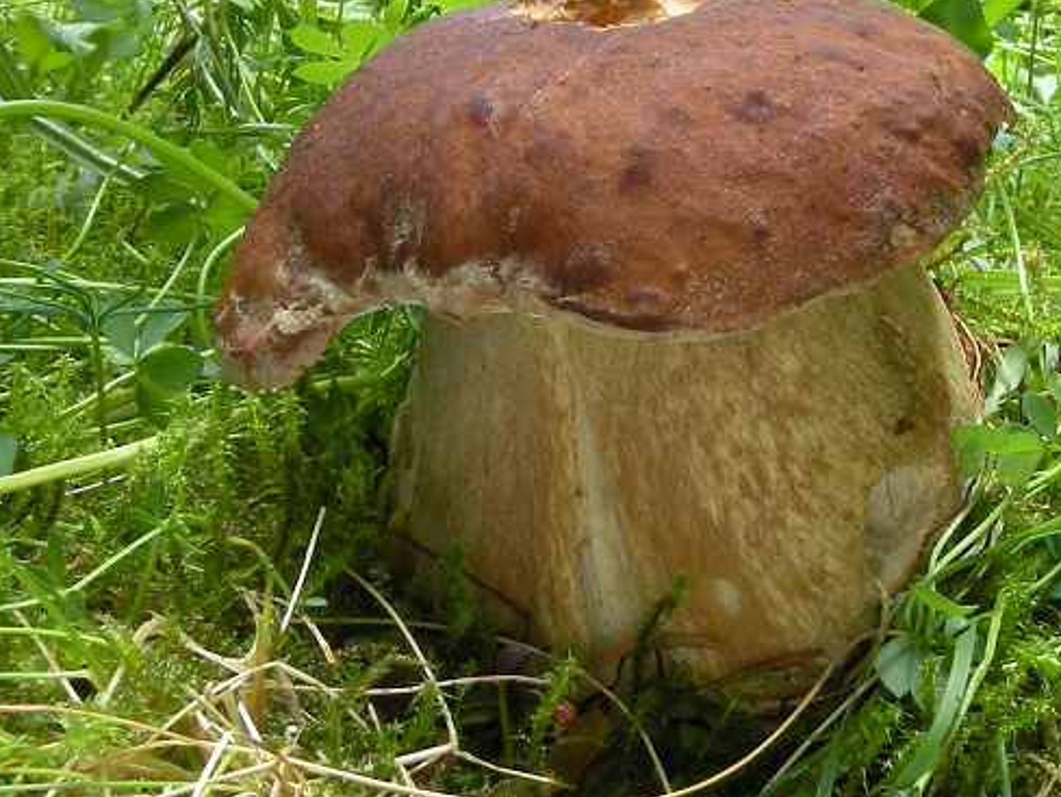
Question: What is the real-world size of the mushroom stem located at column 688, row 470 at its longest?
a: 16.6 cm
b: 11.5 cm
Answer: b

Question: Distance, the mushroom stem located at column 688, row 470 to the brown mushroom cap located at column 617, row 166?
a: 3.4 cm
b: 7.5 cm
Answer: b

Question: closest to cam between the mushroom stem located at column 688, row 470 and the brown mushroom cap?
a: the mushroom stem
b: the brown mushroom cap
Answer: b

